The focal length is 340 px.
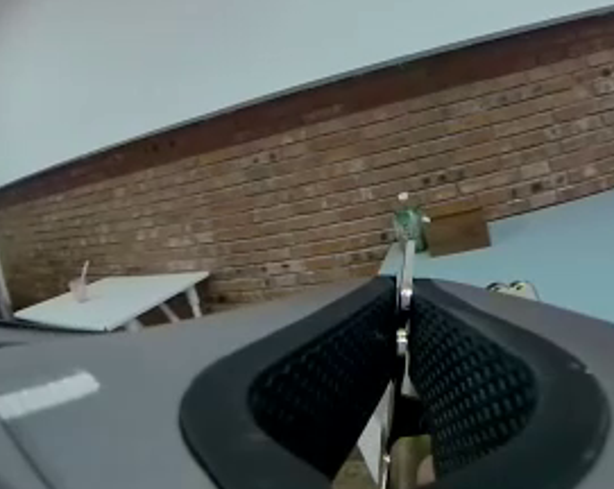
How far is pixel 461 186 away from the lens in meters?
1.16

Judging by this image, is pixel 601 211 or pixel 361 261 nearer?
pixel 601 211

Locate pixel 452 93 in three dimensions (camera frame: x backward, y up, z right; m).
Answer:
(-1.061, 0.522, 0.513)

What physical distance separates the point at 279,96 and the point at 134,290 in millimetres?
1114

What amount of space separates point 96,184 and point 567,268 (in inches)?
87.69

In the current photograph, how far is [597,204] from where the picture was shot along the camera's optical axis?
34.48 inches

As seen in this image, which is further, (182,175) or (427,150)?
(182,175)

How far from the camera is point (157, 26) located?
52.61 inches

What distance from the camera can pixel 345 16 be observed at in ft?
3.29

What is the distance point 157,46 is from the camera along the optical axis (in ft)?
4.47

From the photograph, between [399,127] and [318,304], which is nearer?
[318,304]

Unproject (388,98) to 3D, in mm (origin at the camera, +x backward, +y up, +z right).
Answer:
(-1159, 531, 291)

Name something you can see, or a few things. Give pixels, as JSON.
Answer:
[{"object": "plate", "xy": [399, 286]}]

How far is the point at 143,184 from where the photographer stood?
1763 mm

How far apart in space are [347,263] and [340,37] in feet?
2.89

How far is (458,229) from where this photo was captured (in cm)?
97.1

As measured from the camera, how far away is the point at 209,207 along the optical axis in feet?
5.32

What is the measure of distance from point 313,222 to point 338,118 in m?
0.43
